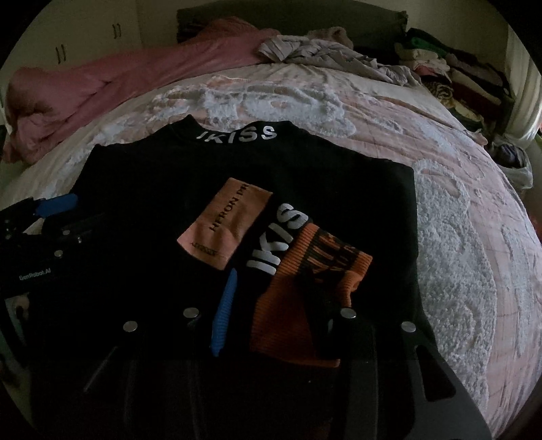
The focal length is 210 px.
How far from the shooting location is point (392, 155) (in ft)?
0.73

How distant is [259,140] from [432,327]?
23.0 centimetres

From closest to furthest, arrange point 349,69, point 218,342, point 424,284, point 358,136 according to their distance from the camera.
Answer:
point 218,342 < point 424,284 < point 358,136 < point 349,69

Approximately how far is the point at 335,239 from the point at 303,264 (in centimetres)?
2.7

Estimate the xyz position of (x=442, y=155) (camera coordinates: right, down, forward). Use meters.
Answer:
(0.282, -0.109, 0.238)

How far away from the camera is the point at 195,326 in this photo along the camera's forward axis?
69 mm

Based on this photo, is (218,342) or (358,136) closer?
(218,342)

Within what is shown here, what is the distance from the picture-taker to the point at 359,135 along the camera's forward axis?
248 mm

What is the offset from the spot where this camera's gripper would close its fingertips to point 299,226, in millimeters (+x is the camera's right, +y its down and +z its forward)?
(18, -34, 2)

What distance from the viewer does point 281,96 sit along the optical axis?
33.3 centimetres

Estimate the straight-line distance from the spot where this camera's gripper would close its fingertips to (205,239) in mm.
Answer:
50

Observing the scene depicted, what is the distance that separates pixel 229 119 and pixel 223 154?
0.11m

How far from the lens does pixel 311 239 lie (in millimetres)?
127

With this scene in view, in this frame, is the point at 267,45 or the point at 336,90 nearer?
the point at 336,90

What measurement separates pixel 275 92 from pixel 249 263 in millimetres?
369

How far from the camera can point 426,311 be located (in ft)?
0.34

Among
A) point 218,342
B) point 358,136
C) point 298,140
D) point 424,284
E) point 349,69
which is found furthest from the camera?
point 349,69

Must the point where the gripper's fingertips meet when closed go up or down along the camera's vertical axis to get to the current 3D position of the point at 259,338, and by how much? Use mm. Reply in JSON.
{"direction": "down", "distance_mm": 22}

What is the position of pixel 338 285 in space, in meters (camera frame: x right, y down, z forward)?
(0.039, 0.036, 0.109)

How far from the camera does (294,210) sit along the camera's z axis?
0.14 m

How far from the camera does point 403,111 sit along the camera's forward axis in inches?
14.14

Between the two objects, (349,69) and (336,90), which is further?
(349,69)

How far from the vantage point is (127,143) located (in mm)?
231

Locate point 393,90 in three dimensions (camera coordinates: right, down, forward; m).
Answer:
(0.420, -0.447, 0.508)

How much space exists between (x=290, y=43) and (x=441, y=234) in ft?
3.06

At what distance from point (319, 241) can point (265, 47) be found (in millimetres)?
897

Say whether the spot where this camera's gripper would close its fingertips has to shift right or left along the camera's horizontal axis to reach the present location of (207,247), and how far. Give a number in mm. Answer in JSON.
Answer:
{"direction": "left", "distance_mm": 41}
